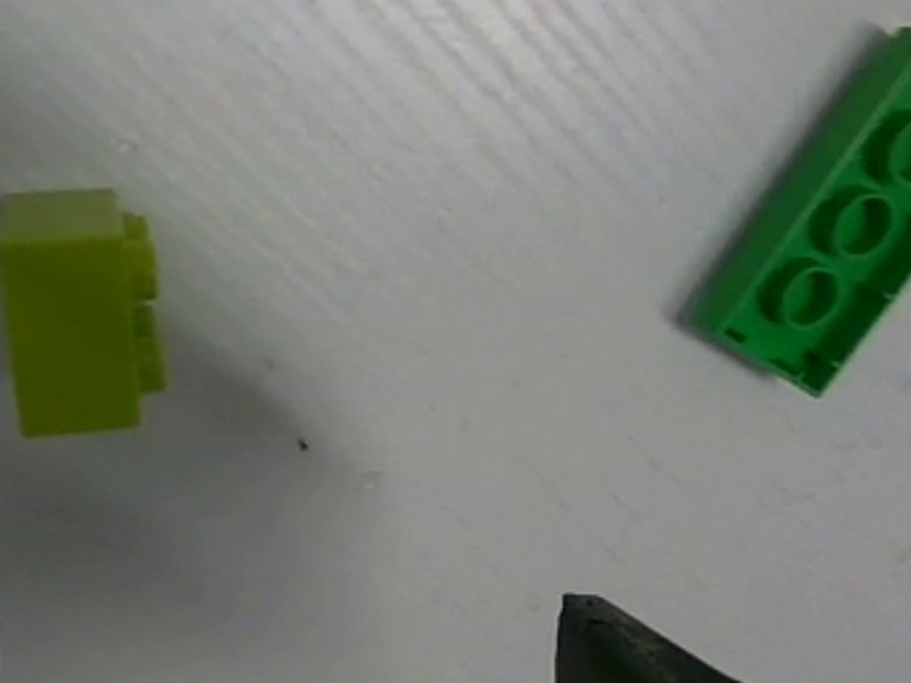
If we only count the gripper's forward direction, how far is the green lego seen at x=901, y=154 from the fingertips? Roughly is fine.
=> Along where the gripper points, the separation between its tips and the green lego seen at x=901, y=154 is 10 centimetres.
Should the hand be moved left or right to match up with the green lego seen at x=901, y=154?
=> Aligning the TCP with the green lego seen at x=901, y=154 requires a shift to the right.
